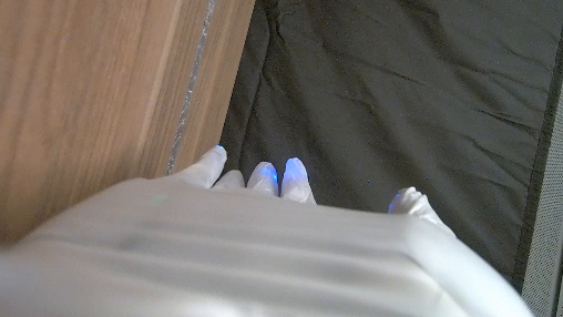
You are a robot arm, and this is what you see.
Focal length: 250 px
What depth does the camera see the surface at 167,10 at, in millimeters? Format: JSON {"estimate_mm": 202}
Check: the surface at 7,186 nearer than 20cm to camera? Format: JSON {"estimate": true}
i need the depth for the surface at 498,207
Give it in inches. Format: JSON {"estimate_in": 24.7}
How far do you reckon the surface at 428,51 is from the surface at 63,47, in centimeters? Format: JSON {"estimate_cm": 71.9}
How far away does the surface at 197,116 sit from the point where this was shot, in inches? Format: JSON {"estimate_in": 13.7}
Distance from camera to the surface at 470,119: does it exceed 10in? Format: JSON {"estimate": true}
